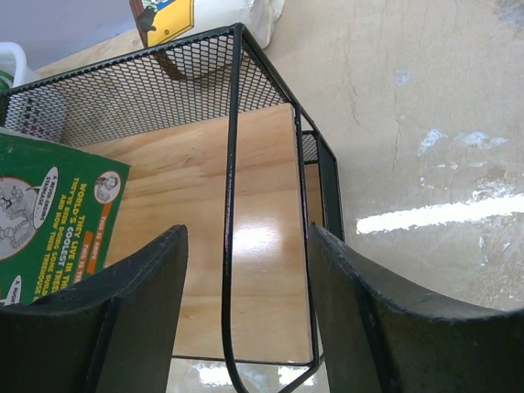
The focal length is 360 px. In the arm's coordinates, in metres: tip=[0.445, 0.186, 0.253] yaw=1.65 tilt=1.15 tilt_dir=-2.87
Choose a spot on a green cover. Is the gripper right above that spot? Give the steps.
Green cover: pixel (35, 201)
Going straight down, the gripper lands at: (245, 232)
Error right in the picture ≈ -0.125 m
Error up in the picture ≈ 0.022 m
Picture right, in the arm's axes = (cos(yaw), sin(yaw)) = (cos(1.65), sin(1.65)) = (-0.079, 0.997)
Picture up, in the arm's axes = (-sin(yaw), cos(yaw)) = (-0.997, -0.079)
Move = error right × picture right + error up × picture up = -0.125 × (-0.079, 0.997) + 0.022 × (-0.997, -0.079) = (-0.012, -0.126) m
Target = tip + move = (0.445, 0.186) + (-0.012, -0.126) = (0.433, 0.060) m
Length of the move = √((-0.012)² + (-0.126)²) = 0.127 m
Lined up (within 0.02 m)? 0.127 ≥ 0.02, so no
